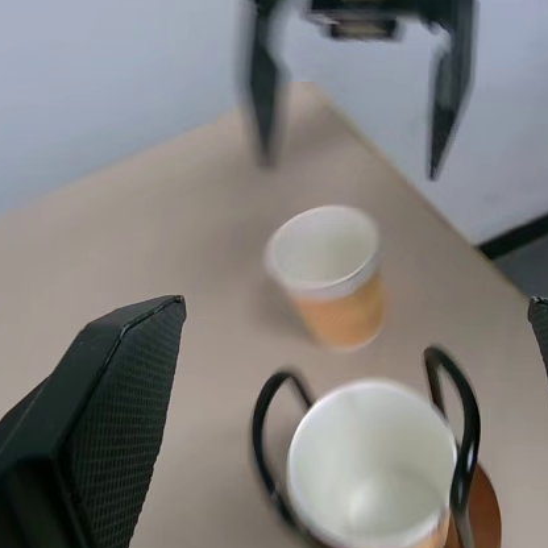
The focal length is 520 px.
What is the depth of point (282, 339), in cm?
39.1
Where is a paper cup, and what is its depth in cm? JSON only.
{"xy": [320, 257], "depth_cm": 33.6}
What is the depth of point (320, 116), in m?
0.57
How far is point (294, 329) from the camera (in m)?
0.39
